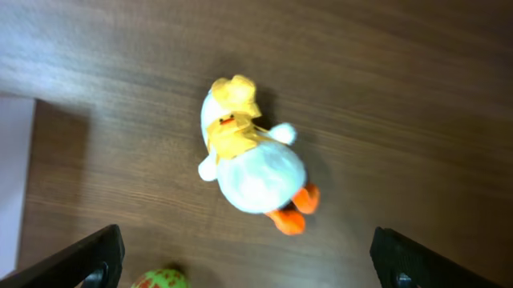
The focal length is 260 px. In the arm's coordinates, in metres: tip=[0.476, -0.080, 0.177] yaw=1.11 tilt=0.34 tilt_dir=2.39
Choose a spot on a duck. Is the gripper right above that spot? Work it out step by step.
Duck: at (253, 164)
Going straight down, the gripper lands at: (239, 170)
Error right in the image ~ 0.011 m
Error up in the image ~ 0.005 m
Image right, in the arm's axes = (cos(yaw), sin(yaw)) = (cos(1.11), sin(1.11)) = (0.445, 0.896)
Image up, in the arm's axes = (-sin(yaw), cos(yaw)) = (-0.896, 0.445)
Move = error right * image right + error up * image up = 0.011 * (0.445, 0.896) + 0.005 * (-0.896, 0.445) = (0.000, 0.012) m
Goal = tip + move = (0.476, -0.080) + (0.000, 0.012) = (0.476, -0.068) m
Distance to move = sqrt(0.000**2 + 0.012**2) = 0.012 m
Lined up (within 0.02 m)? 0.012 < 0.02, so yes
